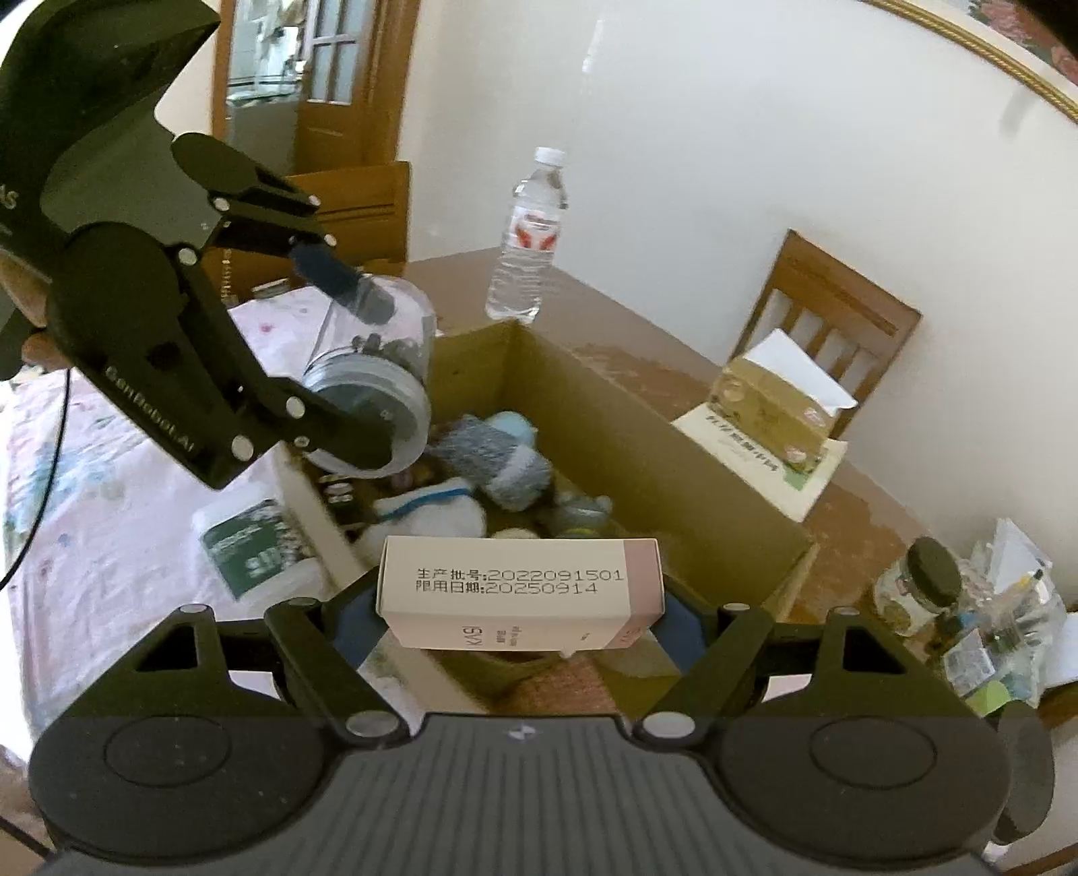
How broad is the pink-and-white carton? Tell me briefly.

About 0.029 metres, judging by the image.

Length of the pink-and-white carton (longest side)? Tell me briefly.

Somewhere around 0.070 metres.

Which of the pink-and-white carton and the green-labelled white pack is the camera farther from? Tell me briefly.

The green-labelled white pack is deeper.

